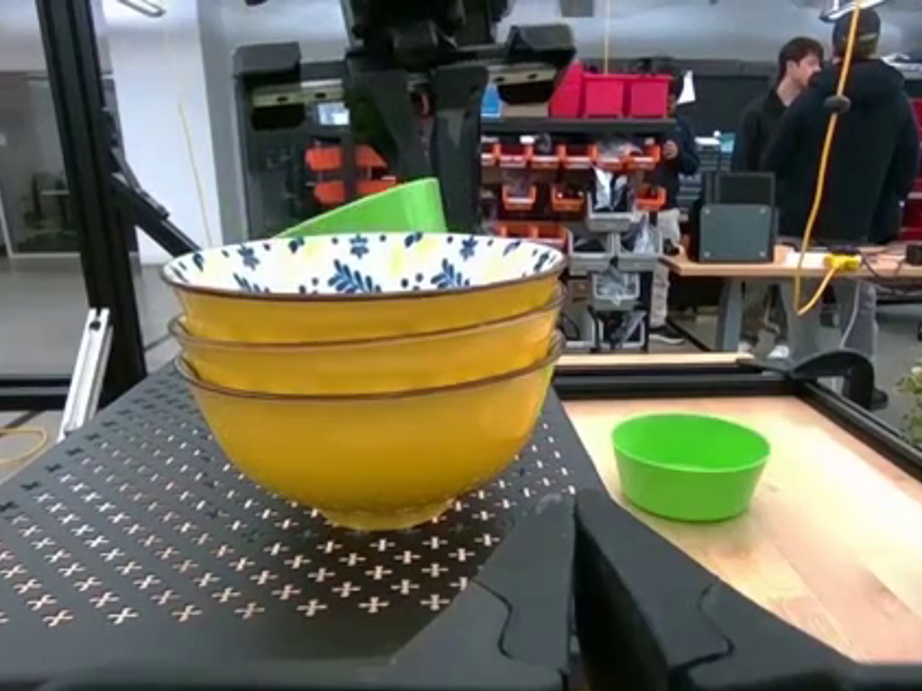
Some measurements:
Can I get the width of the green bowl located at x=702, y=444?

roughly 4.1 inches

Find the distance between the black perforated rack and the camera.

roughly 8.4 inches

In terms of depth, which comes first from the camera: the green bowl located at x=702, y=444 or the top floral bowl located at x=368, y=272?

the top floral bowl

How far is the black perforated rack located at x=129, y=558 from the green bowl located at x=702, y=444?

roughly 19.2 inches

